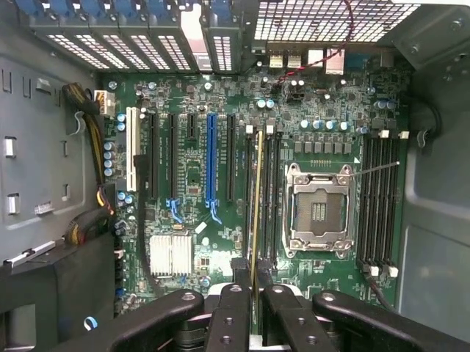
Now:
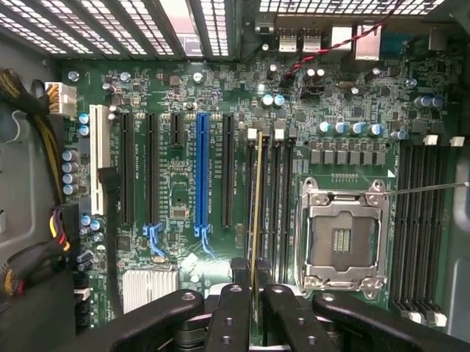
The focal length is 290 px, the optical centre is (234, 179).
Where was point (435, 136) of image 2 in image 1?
[387, 131]
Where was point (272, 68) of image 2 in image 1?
[265, 79]
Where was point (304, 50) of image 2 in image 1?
[288, 66]
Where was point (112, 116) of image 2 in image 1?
[143, 115]
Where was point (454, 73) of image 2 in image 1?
[404, 83]
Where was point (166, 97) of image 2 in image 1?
[183, 101]
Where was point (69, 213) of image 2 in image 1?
[110, 189]
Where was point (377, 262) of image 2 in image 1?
[346, 229]
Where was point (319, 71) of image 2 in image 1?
[300, 82]
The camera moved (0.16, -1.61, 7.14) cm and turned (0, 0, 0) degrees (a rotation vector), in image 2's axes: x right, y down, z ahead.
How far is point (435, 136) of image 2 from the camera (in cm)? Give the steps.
Match in image 1: (387, 131)
Lens distortion: small
With the camera's turn undone = (387, 131) rotated by (0, 0, 0) degrees = (387, 131)
Disparity in x = 387 − 435 = -48 px
Pixels from centre = 387 − 234 = 153 px
Depth = (focal length × move right − pixels from centre × move ahead) / disparity = (290 × 0.16 − 153 × 7.14) / (-48) = (46.4 − 1092.42) / (-48) = -1046.02 / (-48) = 21.8 cm
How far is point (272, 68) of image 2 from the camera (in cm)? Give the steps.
Match in image 1: (265, 79)
Lens distortion: small
With the camera's turn undone = (265, 79) rotated by (0, 0, 0) degrees = (265, 79)
Disparity in y = 79 − 68 = 11 px
Pixels from centre = 79 − 179 = -100 px
Depth = (focal length × move down − pixels from centre × move ahead) / disparity = (290 × (-1.61) − (-100) × 7.14) / 11 = (-466.9 − (-714)) / 11 = 247.1 / 11 = 22.5 cm
